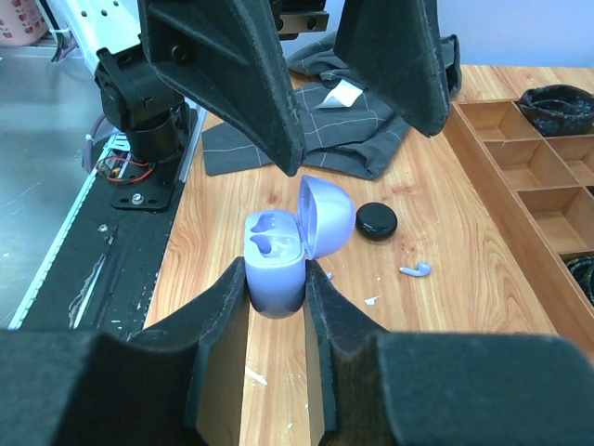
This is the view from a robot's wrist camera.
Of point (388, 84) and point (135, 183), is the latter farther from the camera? yes
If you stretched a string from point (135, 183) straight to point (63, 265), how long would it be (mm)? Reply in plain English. 128 mm or so.
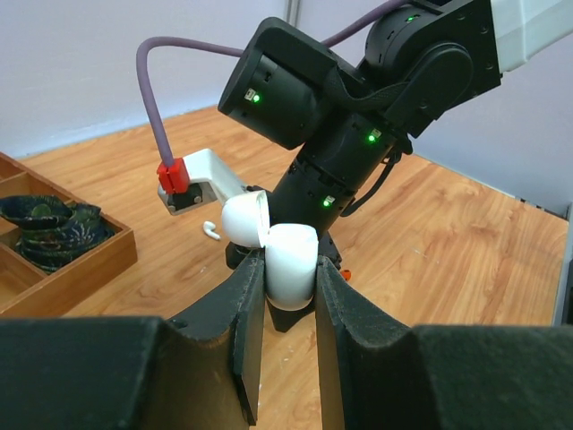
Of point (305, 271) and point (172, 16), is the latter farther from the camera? yes
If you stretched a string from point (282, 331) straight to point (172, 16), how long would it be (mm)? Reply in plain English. 599 mm or so.
